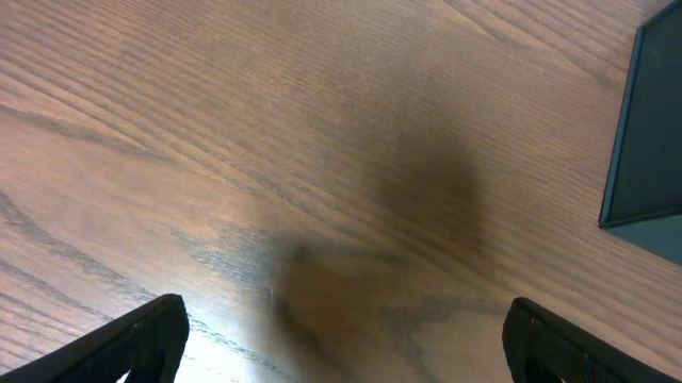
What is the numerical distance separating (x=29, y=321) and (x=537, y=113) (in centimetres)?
32.3

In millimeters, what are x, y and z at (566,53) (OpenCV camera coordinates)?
(171, -106, 262)

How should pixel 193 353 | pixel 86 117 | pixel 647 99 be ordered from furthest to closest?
pixel 647 99 > pixel 86 117 > pixel 193 353

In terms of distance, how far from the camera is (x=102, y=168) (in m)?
0.192

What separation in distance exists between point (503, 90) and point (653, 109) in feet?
0.304

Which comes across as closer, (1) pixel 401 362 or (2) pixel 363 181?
(1) pixel 401 362

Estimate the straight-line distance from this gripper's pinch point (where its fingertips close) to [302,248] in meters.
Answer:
0.102

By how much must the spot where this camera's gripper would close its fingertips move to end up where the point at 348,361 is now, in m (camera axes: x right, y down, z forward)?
(0.004, 0.056, 0.087)

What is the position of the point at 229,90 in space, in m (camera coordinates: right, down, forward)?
(-0.071, -0.063, 0.215)

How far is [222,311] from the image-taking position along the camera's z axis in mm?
180

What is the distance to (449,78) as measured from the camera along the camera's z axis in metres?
0.241

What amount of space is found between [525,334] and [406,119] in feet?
0.539

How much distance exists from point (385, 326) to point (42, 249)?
0.184 m

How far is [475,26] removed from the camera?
25.7 cm

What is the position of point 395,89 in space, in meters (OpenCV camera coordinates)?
(0.035, -0.068, 0.232)

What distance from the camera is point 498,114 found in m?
0.238

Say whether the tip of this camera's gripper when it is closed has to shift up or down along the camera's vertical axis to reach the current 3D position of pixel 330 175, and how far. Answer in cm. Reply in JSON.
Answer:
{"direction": "up", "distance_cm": 4.4}

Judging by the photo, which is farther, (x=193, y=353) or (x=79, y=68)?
(x=79, y=68)

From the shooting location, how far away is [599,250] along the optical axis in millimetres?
220

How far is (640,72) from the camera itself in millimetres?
252

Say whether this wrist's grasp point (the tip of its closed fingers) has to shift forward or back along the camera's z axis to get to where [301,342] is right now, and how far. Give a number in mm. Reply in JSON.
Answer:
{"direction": "forward", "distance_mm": 86}

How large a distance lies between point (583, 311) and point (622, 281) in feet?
0.119

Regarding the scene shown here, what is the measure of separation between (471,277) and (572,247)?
0.073m

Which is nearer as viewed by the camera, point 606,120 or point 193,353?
point 193,353

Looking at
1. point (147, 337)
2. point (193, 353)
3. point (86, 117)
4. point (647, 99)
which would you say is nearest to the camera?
point (147, 337)

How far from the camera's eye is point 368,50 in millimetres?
238

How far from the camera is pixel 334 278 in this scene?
19.3 cm
